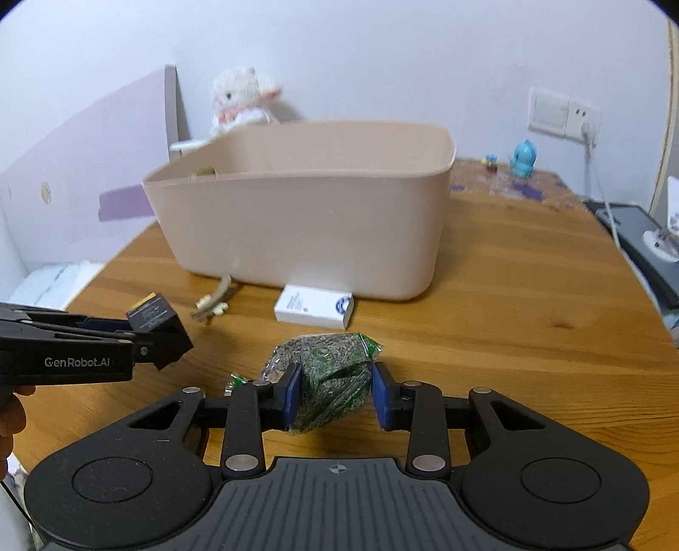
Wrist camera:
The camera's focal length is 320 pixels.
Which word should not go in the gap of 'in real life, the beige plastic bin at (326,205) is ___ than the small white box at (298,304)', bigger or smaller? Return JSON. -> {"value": "smaller"}
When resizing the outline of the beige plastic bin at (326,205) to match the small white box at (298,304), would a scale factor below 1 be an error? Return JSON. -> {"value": "no"}
